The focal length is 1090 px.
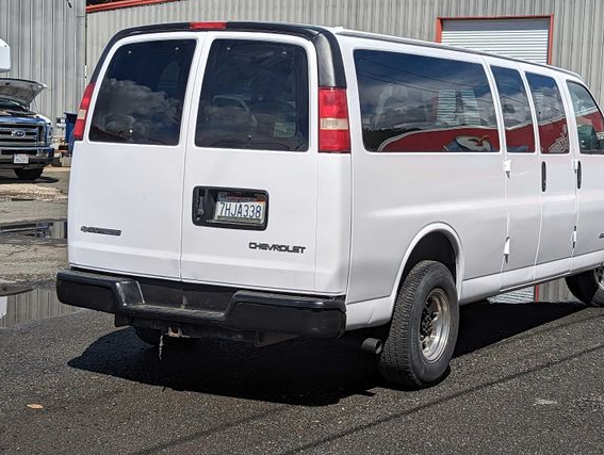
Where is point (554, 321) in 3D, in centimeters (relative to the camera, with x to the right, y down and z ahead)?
(215, 80, 929)

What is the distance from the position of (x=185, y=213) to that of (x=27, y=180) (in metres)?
17.0

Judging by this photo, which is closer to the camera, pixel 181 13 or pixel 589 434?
pixel 589 434

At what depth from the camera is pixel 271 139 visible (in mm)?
6131

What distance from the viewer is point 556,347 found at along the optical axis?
26.7 feet

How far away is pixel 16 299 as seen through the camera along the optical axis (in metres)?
9.78

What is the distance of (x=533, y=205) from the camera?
807cm

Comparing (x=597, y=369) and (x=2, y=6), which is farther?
(x=2, y=6)

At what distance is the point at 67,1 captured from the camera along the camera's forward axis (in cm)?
2915

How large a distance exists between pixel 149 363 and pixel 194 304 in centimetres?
118

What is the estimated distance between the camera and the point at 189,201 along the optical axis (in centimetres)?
633

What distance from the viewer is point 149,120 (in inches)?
257

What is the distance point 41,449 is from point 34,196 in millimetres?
14620

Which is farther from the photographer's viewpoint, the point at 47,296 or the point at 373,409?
the point at 47,296

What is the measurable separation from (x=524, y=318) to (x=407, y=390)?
116 inches

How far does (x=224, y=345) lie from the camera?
26.1ft

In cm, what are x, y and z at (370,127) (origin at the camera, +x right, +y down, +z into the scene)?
(39, -58, 627)

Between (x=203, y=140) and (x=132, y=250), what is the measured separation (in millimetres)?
817

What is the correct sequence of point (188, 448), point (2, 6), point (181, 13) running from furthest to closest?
1. point (181, 13)
2. point (2, 6)
3. point (188, 448)

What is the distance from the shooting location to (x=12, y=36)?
28.1 meters

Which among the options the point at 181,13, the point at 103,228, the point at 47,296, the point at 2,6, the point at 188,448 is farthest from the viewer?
the point at 181,13

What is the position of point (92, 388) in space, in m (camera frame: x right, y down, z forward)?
(-1.28, 0.98, 6.70)

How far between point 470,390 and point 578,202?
2.67 metres
